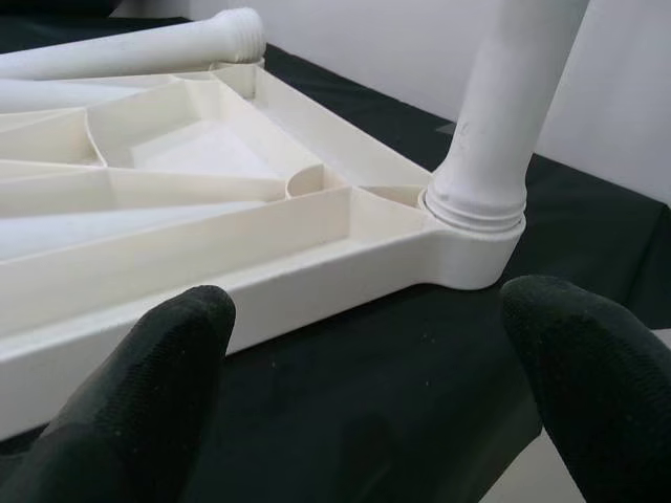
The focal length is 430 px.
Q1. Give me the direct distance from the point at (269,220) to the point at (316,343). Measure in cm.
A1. Approximately 7 centimeters

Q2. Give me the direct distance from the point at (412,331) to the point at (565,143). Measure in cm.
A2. Approximately 29 centimeters

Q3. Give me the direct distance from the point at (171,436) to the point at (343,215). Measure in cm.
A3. Approximately 19 centimeters

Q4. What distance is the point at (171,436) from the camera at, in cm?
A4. Approximately 7 centimeters

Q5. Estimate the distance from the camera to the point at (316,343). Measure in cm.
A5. Approximately 20 centimeters

